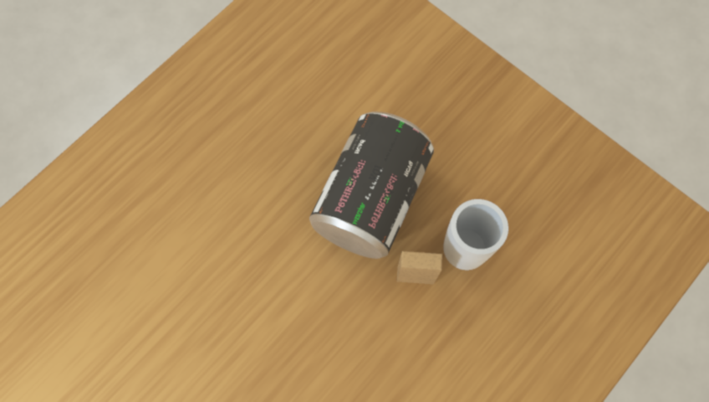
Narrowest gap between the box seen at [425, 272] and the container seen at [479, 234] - 13mm
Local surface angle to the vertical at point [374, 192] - 78 deg
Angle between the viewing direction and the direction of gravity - 18 deg
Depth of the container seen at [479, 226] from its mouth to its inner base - 66mm
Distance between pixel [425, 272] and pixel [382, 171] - 91mm
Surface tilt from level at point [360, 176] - 12 deg
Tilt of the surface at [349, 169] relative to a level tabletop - 33 deg
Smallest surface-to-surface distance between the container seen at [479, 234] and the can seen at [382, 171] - 37mm
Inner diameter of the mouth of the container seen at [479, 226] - 38mm
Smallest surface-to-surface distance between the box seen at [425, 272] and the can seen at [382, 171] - 10mm
